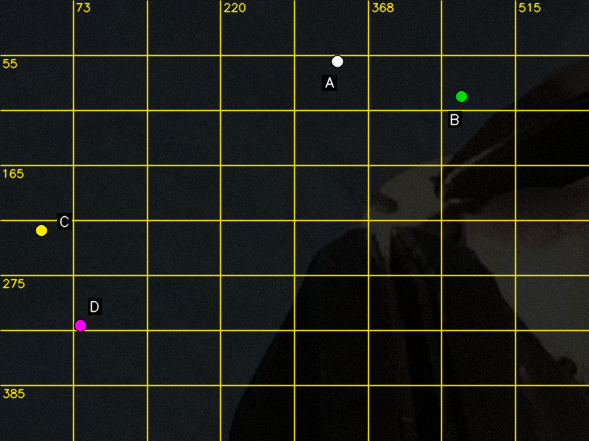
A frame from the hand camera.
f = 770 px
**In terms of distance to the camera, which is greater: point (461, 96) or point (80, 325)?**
Point (461, 96).

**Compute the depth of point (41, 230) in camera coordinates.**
6.9 in from the camera.

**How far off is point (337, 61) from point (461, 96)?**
The distance is about 1.9 in.

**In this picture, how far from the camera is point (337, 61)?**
11.2 in, roughly.

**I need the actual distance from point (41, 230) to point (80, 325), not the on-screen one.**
It's about 1.2 in.

